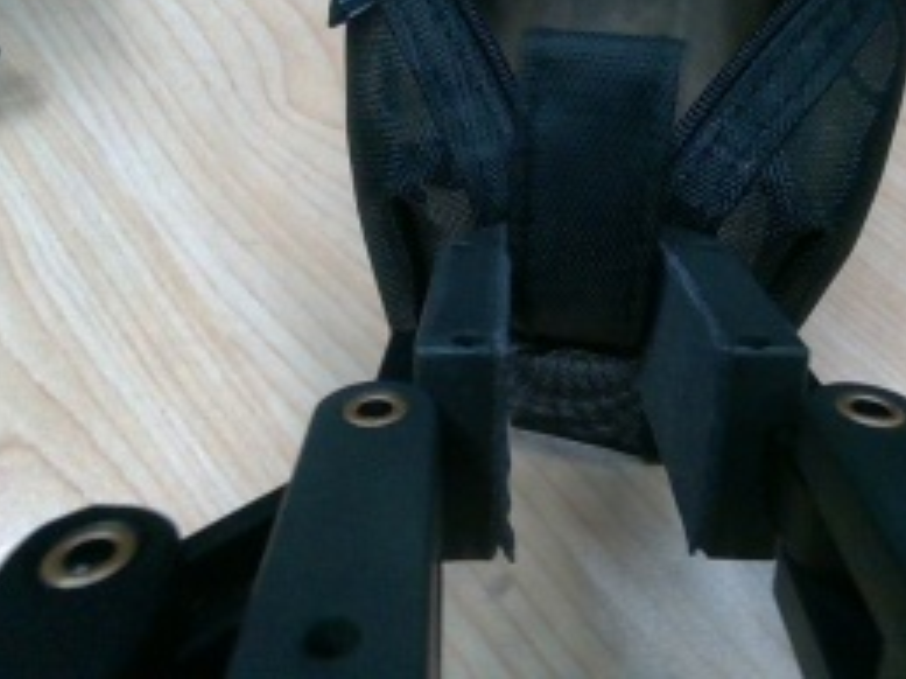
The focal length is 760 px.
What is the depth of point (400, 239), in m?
0.103
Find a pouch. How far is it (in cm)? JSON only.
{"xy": [603, 169], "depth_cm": 8.7}
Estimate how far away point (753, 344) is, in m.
0.072
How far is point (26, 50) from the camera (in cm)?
22.8
